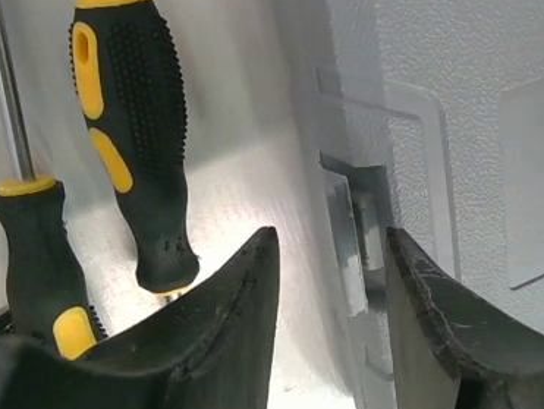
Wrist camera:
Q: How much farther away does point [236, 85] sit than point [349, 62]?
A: about 3.8 cm
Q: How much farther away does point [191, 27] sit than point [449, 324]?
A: about 7.7 cm
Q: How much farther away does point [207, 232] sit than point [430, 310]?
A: about 9.2 cm
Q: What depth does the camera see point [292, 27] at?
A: about 15.1 cm
